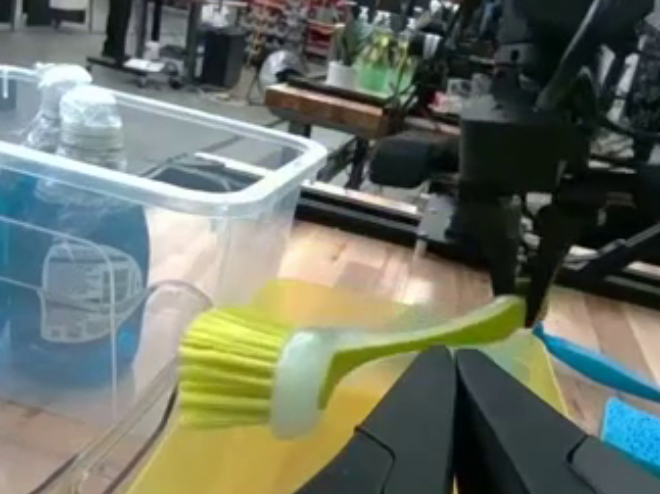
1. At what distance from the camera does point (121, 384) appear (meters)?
0.388 m or so.
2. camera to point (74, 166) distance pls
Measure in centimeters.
Close to 32.9 cm.
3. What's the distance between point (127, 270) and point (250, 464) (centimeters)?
They're about 12.0 cm apart.
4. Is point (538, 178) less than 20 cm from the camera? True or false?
False.
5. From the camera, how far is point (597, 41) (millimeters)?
The camera is 291 mm from point (597, 41).
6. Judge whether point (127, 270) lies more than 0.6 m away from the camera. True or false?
False.
